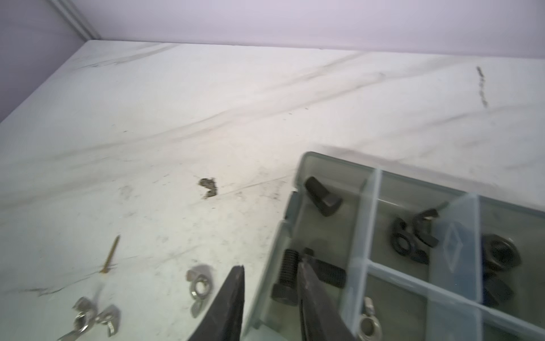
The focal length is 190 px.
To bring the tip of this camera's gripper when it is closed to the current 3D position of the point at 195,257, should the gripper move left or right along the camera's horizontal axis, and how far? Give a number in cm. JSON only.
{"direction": "left", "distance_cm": 8.0}

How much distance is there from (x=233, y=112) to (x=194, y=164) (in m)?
0.10

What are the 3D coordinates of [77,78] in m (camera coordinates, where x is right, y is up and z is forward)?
(-0.430, 0.180, 0.430)

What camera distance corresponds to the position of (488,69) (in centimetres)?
25.6

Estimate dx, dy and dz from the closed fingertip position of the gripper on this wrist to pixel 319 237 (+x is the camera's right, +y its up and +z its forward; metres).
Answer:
(0.052, -0.019, 0.101)

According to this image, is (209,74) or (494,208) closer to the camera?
(494,208)

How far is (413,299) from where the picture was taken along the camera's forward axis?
16.0 centimetres

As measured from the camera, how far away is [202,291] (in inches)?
7.61

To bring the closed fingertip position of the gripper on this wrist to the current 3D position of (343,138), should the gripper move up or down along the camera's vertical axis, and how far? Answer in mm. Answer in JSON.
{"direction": "up", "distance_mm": 81}

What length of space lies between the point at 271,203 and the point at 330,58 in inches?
9.64

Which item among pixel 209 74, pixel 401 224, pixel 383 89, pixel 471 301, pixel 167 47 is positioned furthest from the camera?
pixel 167 47

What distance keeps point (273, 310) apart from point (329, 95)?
257mm

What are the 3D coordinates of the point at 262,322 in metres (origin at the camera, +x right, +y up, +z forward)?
(-0.006, -0.129, 0.167)

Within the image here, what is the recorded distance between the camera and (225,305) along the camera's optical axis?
0.07m

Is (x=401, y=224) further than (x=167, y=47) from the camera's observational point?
No

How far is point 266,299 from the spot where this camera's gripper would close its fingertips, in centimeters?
10.5

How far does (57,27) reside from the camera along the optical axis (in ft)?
1.58

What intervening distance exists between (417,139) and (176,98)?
1.198ft

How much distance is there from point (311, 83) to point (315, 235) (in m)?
0.21

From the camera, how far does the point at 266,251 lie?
0.20 metres

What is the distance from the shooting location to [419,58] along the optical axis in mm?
285

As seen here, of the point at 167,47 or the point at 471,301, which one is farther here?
the point at 167,47

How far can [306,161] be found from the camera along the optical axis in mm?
190

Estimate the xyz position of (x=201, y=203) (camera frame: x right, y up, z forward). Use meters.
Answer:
(-0.083, -0.045, 0.238)

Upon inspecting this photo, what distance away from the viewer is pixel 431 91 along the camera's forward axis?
0.837ft

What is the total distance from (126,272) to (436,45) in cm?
51.4

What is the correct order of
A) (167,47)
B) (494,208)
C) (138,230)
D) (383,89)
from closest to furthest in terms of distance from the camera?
(494,208)
(138,230)
(383,89)
(167,47)
